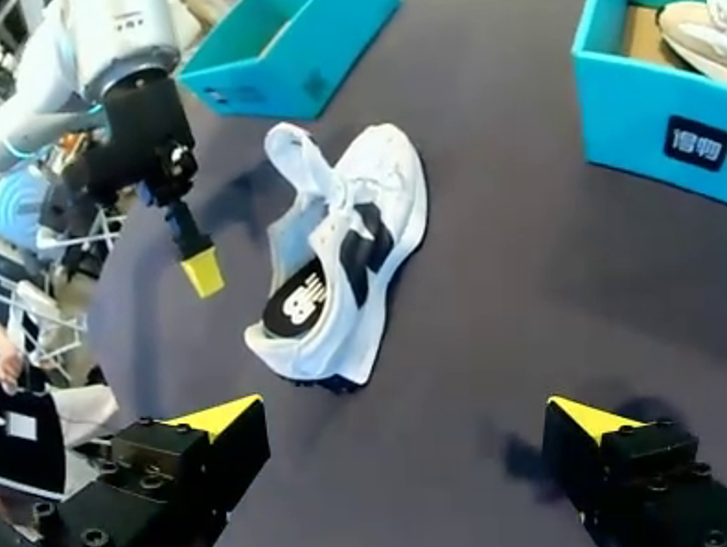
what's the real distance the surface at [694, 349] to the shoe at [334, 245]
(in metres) 0.324 m.
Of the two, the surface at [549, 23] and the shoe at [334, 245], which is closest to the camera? The shoe at [334, 245].
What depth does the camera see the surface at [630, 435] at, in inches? 2.6 in.
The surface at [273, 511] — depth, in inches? 15.3 in.
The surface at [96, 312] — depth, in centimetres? 85.5 cm.
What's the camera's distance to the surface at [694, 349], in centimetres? 22.6 cm.
